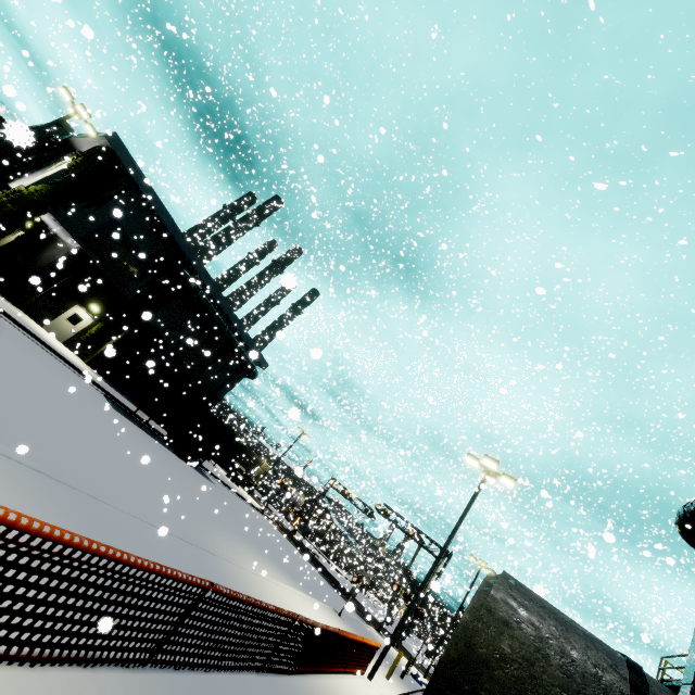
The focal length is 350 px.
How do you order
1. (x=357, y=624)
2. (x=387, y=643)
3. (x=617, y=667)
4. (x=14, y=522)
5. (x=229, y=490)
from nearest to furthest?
(x=14, y=522) → (x=617, y=667) → (x=387, y=643) → (x=357, y=624) → (x=229, y=490)

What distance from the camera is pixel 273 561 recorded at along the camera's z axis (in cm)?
1953

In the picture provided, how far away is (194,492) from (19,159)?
36301 mm

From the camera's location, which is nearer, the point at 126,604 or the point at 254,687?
the point at 126,604

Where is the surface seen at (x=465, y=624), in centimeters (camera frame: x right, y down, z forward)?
(107, 253, 317)

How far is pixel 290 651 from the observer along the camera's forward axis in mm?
7445

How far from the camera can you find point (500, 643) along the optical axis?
9.77 feet

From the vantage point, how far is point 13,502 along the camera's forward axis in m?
5.05

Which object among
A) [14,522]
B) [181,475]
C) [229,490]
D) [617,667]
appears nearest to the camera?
[14,522]

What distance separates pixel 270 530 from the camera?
32.1 meters

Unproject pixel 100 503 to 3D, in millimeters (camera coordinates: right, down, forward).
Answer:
(-5238, 3304, 7367)

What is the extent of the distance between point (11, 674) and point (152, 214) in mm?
26908

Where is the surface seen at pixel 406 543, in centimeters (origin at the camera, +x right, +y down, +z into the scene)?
(187, 618, 1096)

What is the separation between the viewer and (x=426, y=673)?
2748cm

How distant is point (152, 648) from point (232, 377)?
30849mm

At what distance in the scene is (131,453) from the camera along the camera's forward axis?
14625 mm

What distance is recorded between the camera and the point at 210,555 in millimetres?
10344

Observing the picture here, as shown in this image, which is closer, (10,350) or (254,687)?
(254,687)

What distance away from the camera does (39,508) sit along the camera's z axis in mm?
5441

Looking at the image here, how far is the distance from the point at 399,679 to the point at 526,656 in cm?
2136

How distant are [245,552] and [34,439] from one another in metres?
11.1

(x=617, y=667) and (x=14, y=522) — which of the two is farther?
(x=617, y=667)

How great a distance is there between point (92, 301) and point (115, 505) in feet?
68.8
